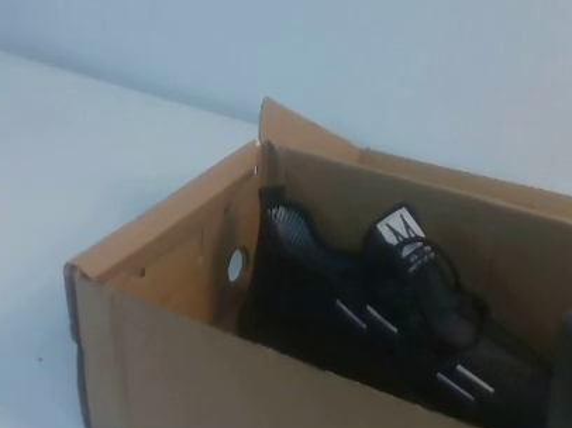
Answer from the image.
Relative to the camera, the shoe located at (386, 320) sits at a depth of 21.1 inches.
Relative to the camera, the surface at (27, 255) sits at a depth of 27.9 inches.
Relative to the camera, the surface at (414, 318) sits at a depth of 20.9 inches.
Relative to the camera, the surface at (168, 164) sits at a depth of 34.1 inches.
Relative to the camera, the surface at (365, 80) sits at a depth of 34.4 inches.
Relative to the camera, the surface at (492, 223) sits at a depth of 21.5 inches.
